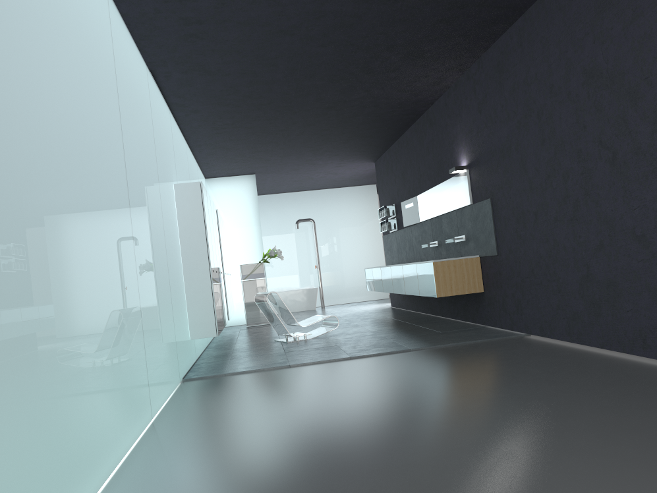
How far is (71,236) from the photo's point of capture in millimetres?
3354

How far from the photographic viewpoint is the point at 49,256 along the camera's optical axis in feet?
9.71

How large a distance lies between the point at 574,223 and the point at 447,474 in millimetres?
3986

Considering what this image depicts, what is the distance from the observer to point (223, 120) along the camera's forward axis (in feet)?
32.1

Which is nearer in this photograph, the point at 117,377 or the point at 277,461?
the point at 277,461

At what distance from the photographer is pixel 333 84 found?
28.0ft

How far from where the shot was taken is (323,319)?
32.5 ft

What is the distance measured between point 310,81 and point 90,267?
17.6 ft

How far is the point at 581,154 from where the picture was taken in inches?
232

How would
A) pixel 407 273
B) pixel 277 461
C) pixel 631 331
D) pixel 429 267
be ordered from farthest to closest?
pixel 407 273
pixel 429 267
pixel 631 331
pixel 277 461

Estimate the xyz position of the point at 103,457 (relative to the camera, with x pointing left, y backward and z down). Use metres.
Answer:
(1.35, -3.47, 1.26)

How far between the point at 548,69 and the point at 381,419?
4.32 metres

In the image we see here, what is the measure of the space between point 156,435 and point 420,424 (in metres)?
2.05

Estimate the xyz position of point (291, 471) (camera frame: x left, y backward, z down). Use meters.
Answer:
(0.21, -3.31, 1.28)

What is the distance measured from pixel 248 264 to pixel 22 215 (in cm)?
1134

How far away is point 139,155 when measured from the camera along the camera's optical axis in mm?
5843

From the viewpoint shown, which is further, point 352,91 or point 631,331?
point 352,91

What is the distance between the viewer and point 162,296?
6260 millimetres

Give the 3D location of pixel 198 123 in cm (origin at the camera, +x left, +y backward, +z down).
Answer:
(217, -977, -204)

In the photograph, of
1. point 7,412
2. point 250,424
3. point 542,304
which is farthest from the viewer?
point 542,304

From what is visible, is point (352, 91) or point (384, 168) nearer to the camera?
point (352, 91)

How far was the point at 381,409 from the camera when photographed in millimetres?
4510

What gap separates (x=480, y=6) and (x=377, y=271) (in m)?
7.12
